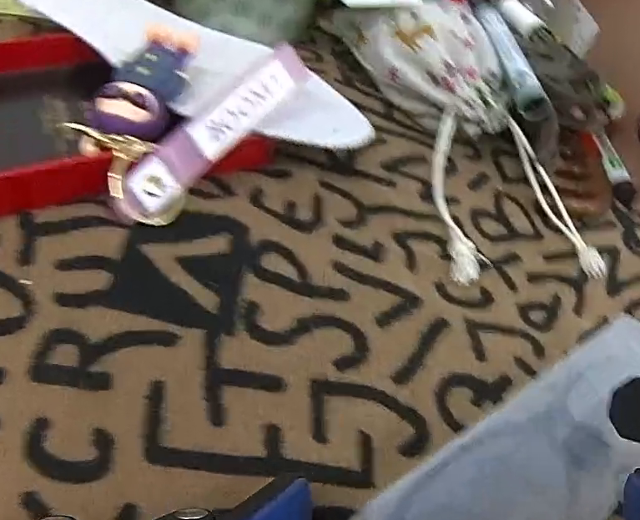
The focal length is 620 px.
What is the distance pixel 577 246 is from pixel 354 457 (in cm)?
18.4

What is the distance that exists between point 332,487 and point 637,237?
0.847ft

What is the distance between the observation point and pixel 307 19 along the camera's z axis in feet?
1.26

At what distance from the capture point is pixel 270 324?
8.26 inches

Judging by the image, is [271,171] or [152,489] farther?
[271,171]

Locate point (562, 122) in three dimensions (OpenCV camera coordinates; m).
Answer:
(0.140, -0.085, 0.343)

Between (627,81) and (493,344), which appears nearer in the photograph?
(493,344)

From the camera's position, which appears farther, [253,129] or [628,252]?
[628,252]

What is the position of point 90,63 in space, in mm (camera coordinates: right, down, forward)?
(-120, -100, 292)

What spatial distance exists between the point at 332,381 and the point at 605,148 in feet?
0.95

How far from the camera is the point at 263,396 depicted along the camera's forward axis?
0.612ft

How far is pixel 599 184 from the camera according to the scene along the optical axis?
1.120 ft

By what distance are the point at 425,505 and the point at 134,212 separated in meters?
0.15

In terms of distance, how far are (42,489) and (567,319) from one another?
22.1 centimetres

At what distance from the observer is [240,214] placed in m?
0.24

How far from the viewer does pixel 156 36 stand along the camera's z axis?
0.852 ft

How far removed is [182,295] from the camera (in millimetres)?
206

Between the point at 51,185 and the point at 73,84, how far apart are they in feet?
0.28

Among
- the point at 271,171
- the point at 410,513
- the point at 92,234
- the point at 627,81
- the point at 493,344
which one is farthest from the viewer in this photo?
the point at 627,81

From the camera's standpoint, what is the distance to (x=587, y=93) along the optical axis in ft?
1.09

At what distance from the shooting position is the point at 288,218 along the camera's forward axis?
0.818ft

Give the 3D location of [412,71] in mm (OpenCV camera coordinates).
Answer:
(48, -106, 335)

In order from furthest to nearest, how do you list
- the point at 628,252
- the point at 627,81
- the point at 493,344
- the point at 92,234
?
the point at 627,81
the point at 628,252
the point at 493,344
the point at 92,234
